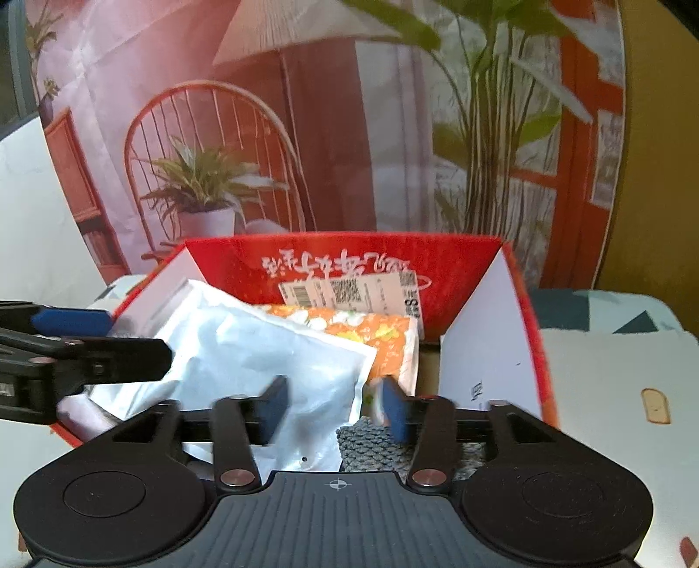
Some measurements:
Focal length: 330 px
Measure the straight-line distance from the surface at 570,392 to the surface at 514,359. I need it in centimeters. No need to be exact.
They're about 16 cm apart.
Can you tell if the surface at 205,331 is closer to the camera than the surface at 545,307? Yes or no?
Yes
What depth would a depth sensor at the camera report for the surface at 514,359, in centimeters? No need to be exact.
The surface at 514,359 sits about 16 cm away.
